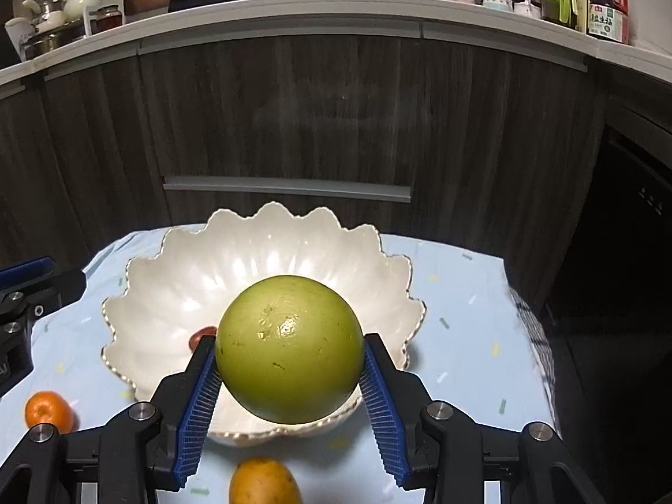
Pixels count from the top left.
<question>If you use the blue cloth seen at (471, 353) as a reference, is the white scalloped bowl seen at (176, 293) on the left or the right in the photo?</question>
<answer>Left.</answer>
<question>Moving the blue cloth seen at (471, 353) horizontally to reach the smooth round green fruit seen at (288, 340): right or left?</question>
<answer>Left.</answer>
<question>Quick check: is the smooth round green fruit seen at (288, 340) less than 5.6cm wide? (yes/no)</question>
<answer>Yes.</answer>
